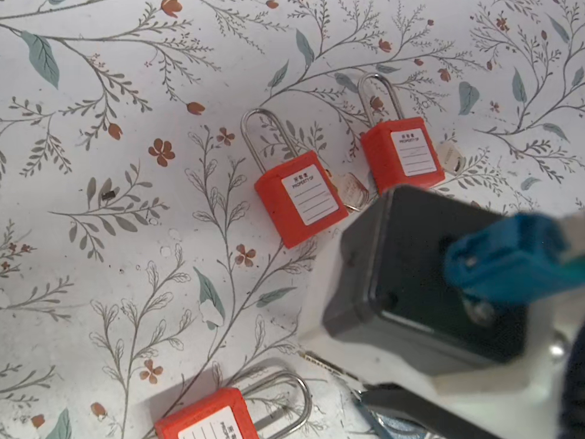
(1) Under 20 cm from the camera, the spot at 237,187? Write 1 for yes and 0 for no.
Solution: 0
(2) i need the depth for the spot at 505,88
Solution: 41.9 cm.
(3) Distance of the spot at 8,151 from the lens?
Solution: 19.0 cm.
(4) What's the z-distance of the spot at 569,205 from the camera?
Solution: 40.8 cm.
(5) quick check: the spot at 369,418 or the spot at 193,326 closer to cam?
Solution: The spot at 193,326.
